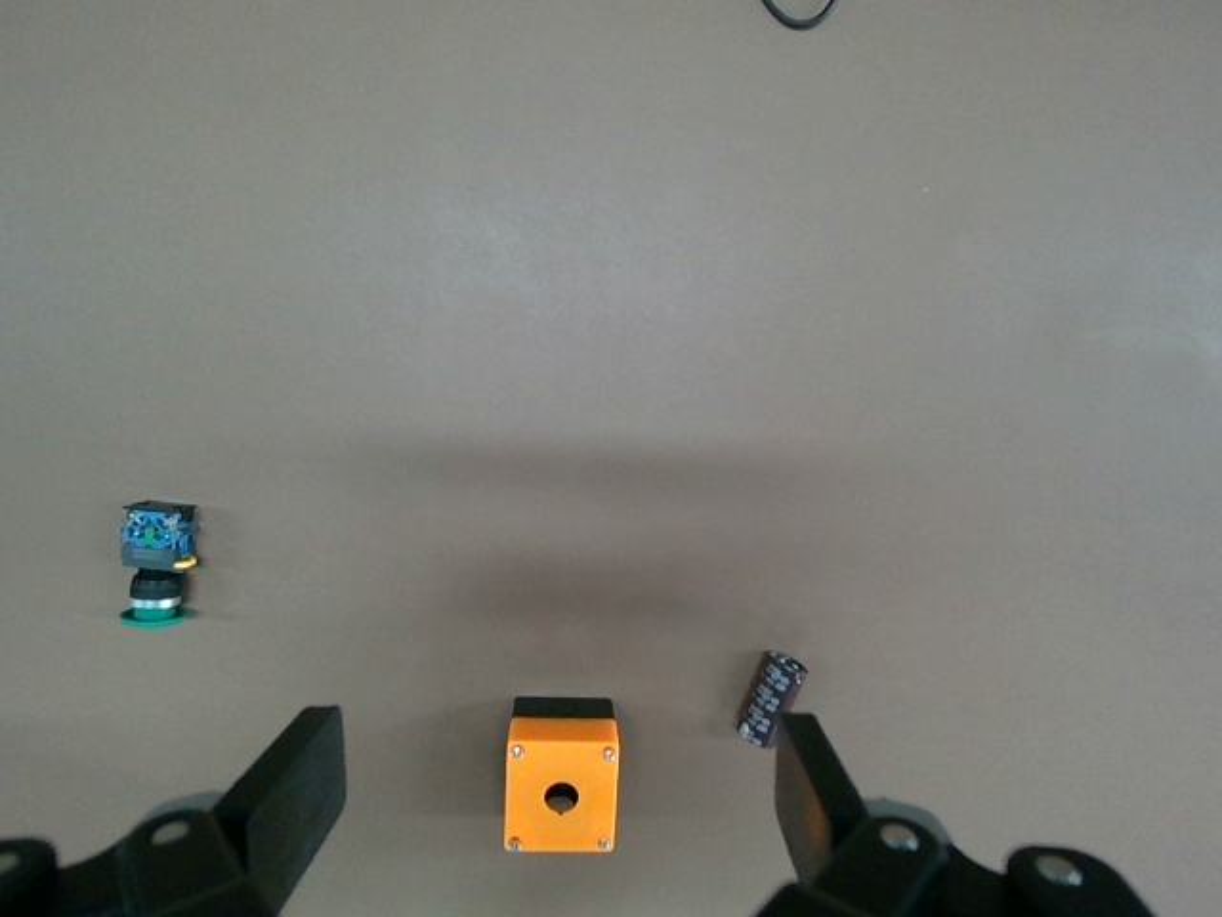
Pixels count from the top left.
Query: What would you say the width of the orange box near 562,749 is?
Options: 12.3 cm | 2.4 cm | 4.1 cm | 7.1 cm
Result: 7.1 cm
